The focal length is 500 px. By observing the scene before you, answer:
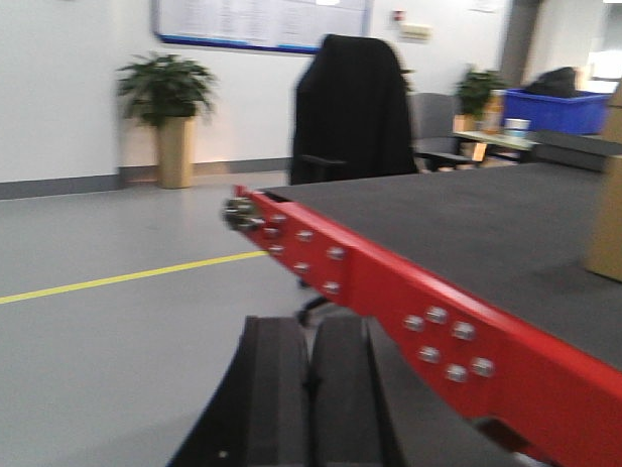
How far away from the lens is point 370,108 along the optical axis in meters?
1.706

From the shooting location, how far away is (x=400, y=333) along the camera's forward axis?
1.768 feet

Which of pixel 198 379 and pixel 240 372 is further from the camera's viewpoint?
pixel 198 379

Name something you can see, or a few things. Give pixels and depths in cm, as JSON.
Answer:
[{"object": "tan cardboard box", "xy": [613, 193], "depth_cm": 57.1}]

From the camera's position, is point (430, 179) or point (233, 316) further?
point (233, 316)

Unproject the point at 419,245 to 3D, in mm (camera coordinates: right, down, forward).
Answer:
(152, 17, 692)

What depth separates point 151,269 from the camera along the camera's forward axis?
2364mm

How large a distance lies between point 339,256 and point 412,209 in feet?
0.943

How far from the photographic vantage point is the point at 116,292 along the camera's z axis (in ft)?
7.091

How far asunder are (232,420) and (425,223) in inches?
29.15

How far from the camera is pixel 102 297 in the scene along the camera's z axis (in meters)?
2.109

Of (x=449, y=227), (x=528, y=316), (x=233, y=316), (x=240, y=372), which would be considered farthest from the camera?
(x=233, y=316)

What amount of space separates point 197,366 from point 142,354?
0.687ft

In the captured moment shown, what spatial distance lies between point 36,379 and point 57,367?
0.249 feet

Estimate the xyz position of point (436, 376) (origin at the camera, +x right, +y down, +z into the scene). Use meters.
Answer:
(0.126, 0.145, 0.509)

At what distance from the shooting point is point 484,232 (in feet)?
2.534

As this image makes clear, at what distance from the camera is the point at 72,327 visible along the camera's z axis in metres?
1.889

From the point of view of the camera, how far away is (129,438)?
54.94 inches
